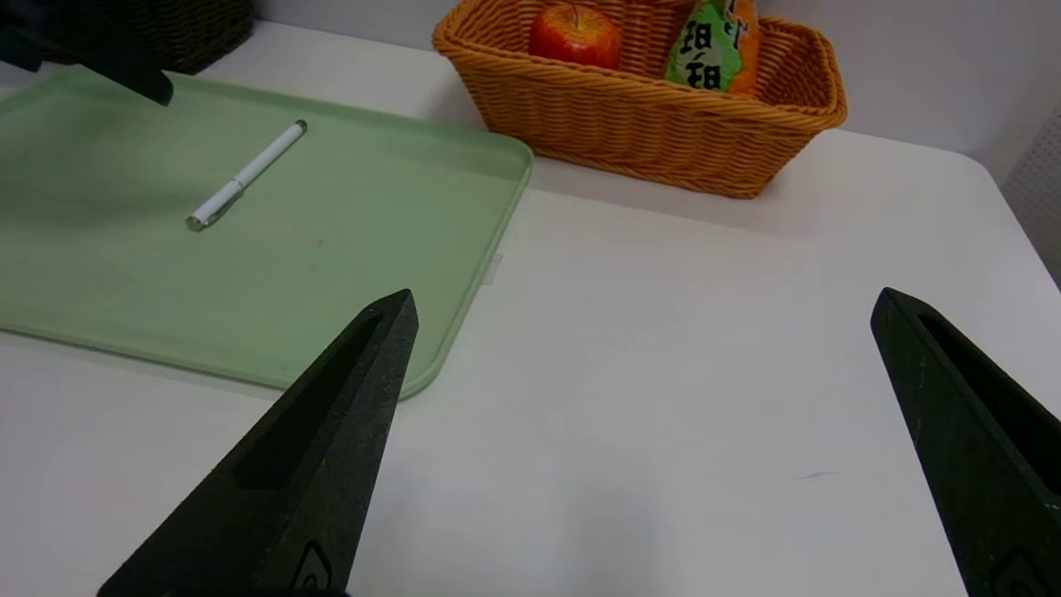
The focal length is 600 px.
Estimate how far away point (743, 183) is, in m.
0.45
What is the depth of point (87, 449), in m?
0.26
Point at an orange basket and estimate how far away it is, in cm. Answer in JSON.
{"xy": [625, 122], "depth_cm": 42.4}
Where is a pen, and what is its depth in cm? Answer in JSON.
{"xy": [202, 218], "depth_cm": 35.8}
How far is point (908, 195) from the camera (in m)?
0.51
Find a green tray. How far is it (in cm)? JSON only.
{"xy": [372, 216], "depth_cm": 39.2}
